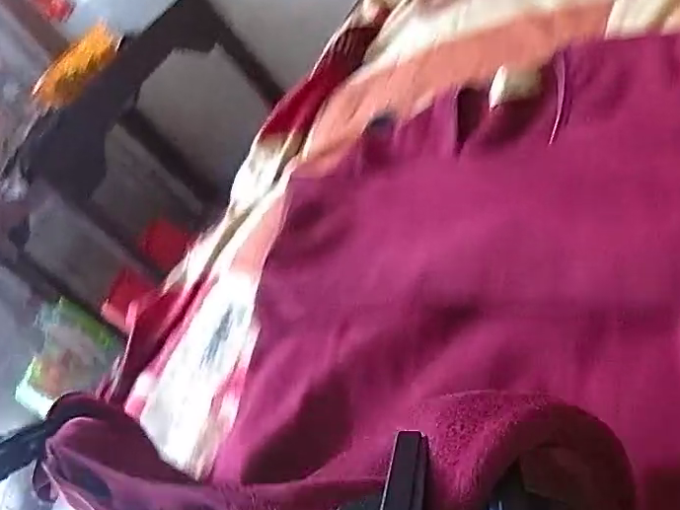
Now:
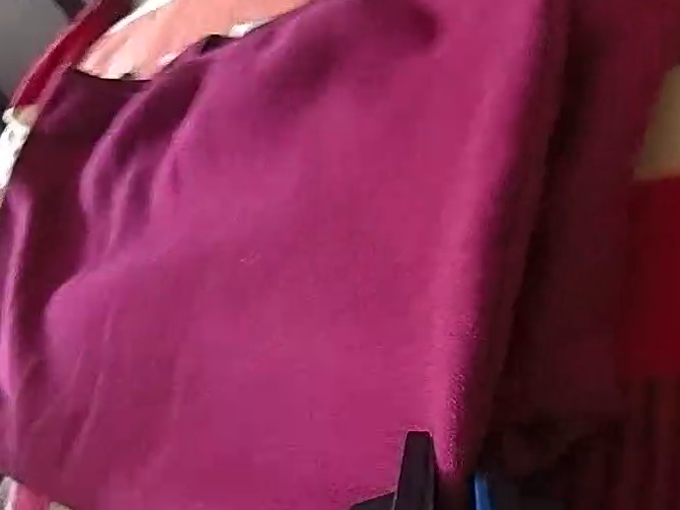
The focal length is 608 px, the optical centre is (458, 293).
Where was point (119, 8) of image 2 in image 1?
[351, 64]
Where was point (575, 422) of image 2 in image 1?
out of view
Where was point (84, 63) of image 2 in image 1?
[326, 108]
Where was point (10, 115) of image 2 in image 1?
[254, 147]
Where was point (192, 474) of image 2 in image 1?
[501, 375]
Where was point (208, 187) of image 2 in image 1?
[493, 189]
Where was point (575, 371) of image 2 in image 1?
out of view
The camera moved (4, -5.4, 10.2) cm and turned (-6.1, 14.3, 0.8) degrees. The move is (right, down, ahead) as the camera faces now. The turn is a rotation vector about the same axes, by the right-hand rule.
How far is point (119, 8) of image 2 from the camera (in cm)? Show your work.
Match in image 1: (351, 64)
Lens distortion: too large to triangulate
Depth by eye: about 45.8 cm
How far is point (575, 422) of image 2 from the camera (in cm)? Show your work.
Match in image 1: out of view, so can't triangulate
Depth by eye: about 15.4 cm
